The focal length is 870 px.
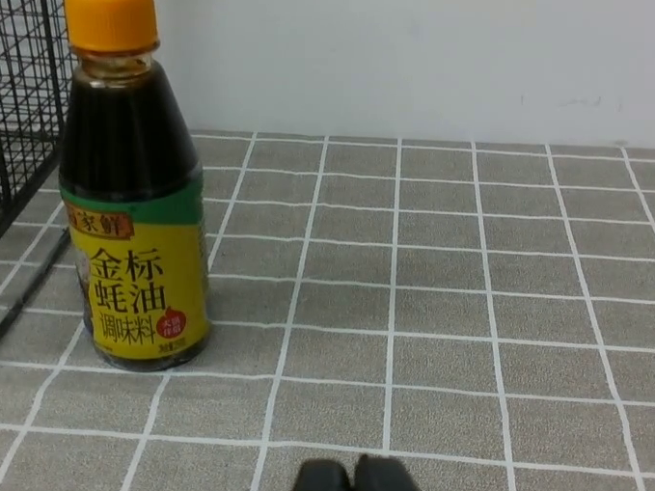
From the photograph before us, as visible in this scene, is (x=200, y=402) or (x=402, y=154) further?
(x=402, y=154)

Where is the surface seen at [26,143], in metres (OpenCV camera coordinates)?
(-0.187, -0.063, 0.543)

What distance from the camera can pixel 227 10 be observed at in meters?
0.555

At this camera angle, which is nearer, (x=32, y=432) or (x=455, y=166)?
(x=32, y=432)

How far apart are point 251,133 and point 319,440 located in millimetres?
296

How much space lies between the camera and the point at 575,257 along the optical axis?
0.480 metres

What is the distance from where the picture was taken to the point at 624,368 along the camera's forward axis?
1.317ft

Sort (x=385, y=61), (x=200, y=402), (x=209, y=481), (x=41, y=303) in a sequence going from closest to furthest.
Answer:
(x=209, y=481) → (x=200, y=402) → (x=41, y=303) → (x=385, y=61)

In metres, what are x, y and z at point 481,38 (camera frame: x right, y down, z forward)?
(0.096, -0.129, 0.558)

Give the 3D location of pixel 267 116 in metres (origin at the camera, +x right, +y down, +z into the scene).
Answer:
(-0.041, -0.087, 0.596)

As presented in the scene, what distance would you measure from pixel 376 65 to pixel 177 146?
0.255m

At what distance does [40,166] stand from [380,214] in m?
0.192

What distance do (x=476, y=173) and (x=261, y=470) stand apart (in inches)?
11.24

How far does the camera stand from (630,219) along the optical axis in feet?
1.694

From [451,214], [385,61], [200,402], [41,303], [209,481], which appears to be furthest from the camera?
[385,61]

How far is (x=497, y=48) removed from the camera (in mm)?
562

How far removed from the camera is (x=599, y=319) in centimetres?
43.1

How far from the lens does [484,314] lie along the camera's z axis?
432 millimetres

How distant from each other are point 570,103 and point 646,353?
223mm

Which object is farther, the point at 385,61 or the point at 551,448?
the point at 385,61

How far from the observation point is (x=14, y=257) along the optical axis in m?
0.456

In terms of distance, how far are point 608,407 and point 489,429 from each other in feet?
0.185

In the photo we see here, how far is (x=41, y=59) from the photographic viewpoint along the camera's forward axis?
0.533 m
